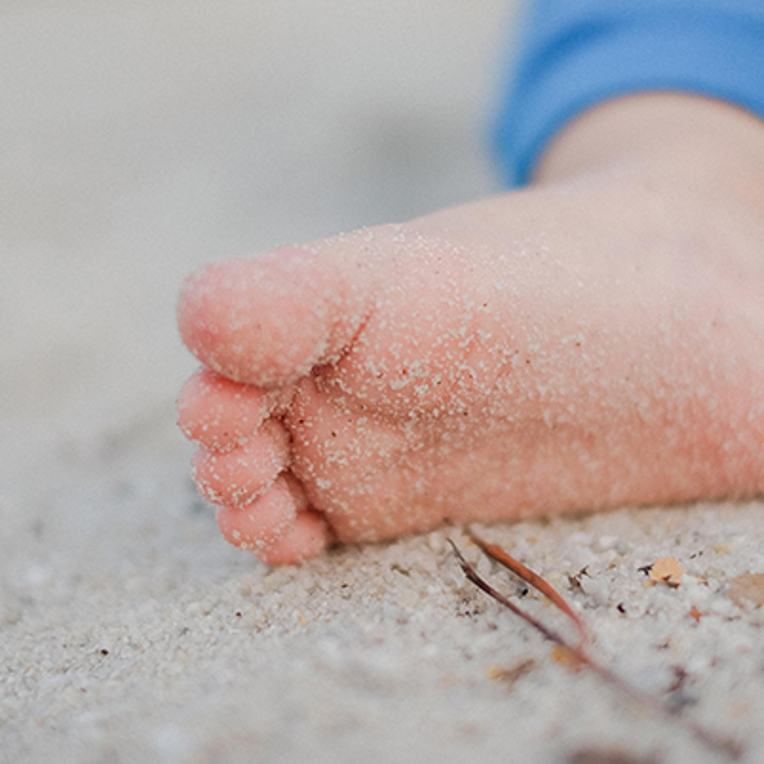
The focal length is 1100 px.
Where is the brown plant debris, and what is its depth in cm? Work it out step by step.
Position in the image: (534, 582)
Edge pixels: (466, 529), (592, 635)
Apparent size = sqrt((592 - 466)^2 + (635 - 529)^2) = 165 px
Real size ≈ 3.0 cm
Distance from the camera = focal length * real size / apparent size = 1100 * 3.0 / 165 = 20.0 cm
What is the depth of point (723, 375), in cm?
20.6
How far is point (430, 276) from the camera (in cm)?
18.7
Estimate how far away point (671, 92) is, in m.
0.279
